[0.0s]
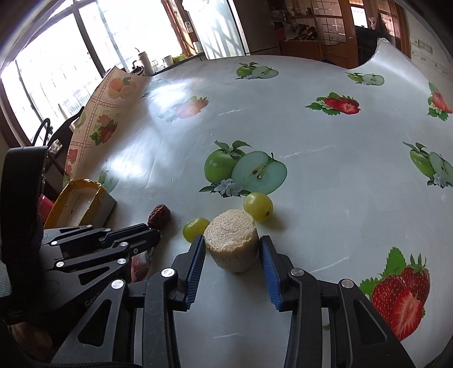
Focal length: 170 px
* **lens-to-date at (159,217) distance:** 17 cm
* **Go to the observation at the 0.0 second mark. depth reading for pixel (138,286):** 7 cm
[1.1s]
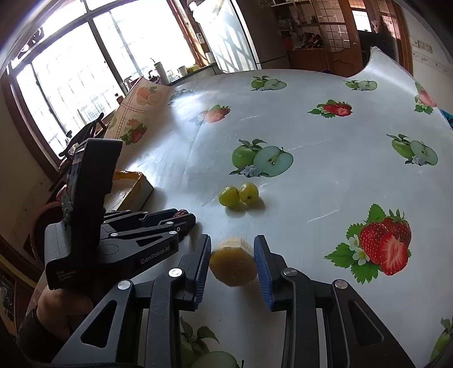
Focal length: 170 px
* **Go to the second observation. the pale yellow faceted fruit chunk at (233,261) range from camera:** 11 cm
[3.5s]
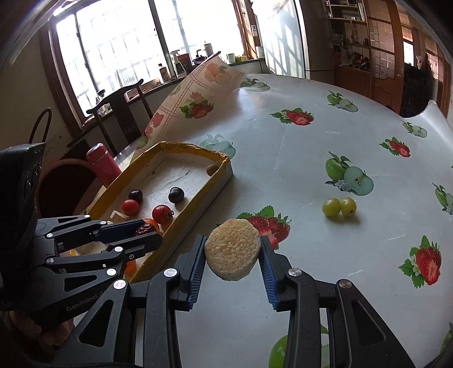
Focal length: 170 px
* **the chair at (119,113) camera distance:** 93 cm
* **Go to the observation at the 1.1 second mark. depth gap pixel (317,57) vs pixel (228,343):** 117 cm
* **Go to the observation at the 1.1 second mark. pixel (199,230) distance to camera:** 21 cm
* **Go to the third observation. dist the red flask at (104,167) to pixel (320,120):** 54 cm
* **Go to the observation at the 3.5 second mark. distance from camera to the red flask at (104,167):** 37 cm
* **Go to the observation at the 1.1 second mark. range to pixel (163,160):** 33 cm
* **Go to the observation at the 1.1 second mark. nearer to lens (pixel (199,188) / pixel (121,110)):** Pixel (199,188)
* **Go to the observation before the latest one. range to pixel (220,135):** 31 cm
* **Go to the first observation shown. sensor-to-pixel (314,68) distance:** 28 cm
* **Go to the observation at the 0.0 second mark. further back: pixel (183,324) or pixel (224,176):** Pixel (224,176)
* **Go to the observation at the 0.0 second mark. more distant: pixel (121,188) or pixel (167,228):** Pixel (121,188)
